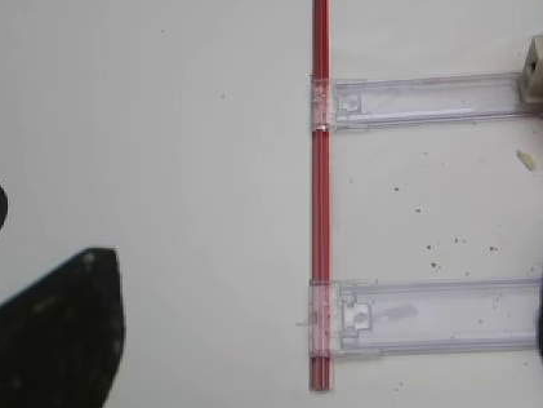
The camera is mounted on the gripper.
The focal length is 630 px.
Prompt: Between the spot at pixel [360, 380] and the spot at pixel [248, 63], how much farther out is the latter? Tell me briefly.
Response: Something like 10.6 centimetres.

Prompt: Can you tell how far the spot at pixel [277, 212] is from the camera? Answer in a sentence.
Response: I'd estimate 36.7 centimetres.

Prompt: Is it more than 70 centimetres from the camera to the spot at pixel [323, 34]? Write 1 for yes and 0 for no.
Response: 0

